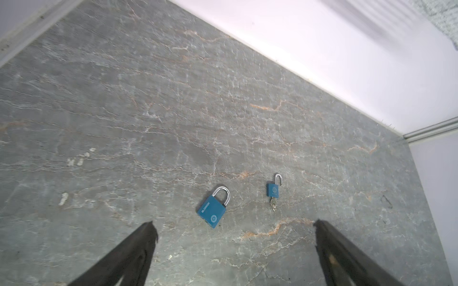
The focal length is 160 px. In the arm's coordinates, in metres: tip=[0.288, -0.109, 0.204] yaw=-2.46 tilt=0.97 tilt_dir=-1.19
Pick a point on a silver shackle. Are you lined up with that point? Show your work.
Silver shackle: pixel (220, 188)
Spot straight below the gripper: (182, 227)
Offset right in the image ~ 0.058 m
Offset up in the image ~ 0.059 m
Image right, in the arm's axes = (cos(yaw), sin(yaw)) = (cos(-2.46), sin(-2.46)) = (-0.777, -0.630)
Image up, in the arm's axes = (-sin(yaw), cos(yaw)) = (0.630, -0.777)
Move = offset right * image right + offset up * image up = 0.058 * (-0.777, -0.630) + 0.059 * (0.630, -0.777) = (-0.008, -0.082) m
Goal = tip + move = (0.288, -0.109) + (-0.008, -0.082) = (0.280, -0.191) m
Length of the move = sqrt((-0.008)**2 + (-0.082)**2) = 0.082 m
Lined up (within 0.02 m)? 0.082 >= 0.02, so no
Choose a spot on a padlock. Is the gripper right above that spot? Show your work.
Padlock: pixel (212, 210)
Spot straight below the gripper: (182, 227)
Offset right in the image ~ 0.044 m
Offset up in the image ~ 0.024 m
Image right, in the arm's axes = (cos(yaw), sin(yaw)) = (cos(-2.46), sin(-2.46)) = (-0.777, -0.630)
Image up, in the arm's axes = (-sin(yaw), cos(yaw)) = (0.630, -0.777)
Move = offset right * image right + offset up * image up = 0.044 * (-0.777, -0.630) + 0.024 * (0.630, -0.777) = (-0.019, -0.046) m
Goal = tip + move = (0.288, -0.109) + (-0.019, -0.046) = (0.269, -0.155) m
Length of the move = sqrt((-0.019)**2 + (-0.046)**2) = 0.050 m
Lined up (within 0.02 m)? 0.050 >= 0.02, so no
